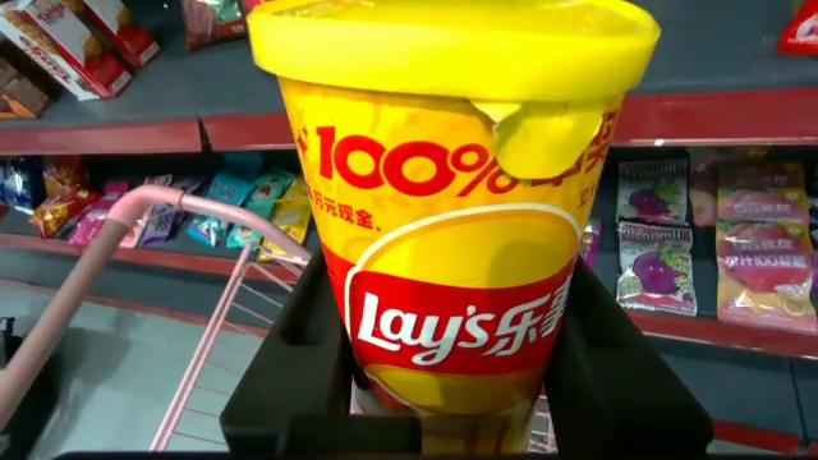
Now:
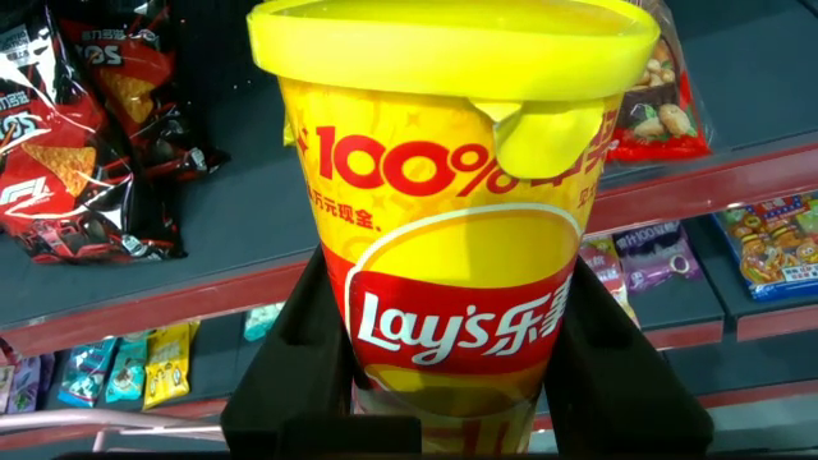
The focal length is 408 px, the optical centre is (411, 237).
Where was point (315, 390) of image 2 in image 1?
on the gripper
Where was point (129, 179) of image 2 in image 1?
out of view
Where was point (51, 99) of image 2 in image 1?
out of view
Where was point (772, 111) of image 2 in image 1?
out of view
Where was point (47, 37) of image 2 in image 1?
out of view
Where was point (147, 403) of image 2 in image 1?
[260, 258]
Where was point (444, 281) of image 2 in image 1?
moved
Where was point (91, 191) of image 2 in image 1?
out of view
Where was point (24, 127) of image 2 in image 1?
out of view
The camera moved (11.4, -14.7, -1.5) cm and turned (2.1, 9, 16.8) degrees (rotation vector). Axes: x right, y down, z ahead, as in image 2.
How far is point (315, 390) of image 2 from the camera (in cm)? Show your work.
Match in image 1: it moves with the camera, so can't triangulate
Depth ≈ 6.6 cm
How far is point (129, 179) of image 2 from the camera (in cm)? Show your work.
Match in image 1: out of view, so can't triangulate
Depth ≈ 38.1 cm
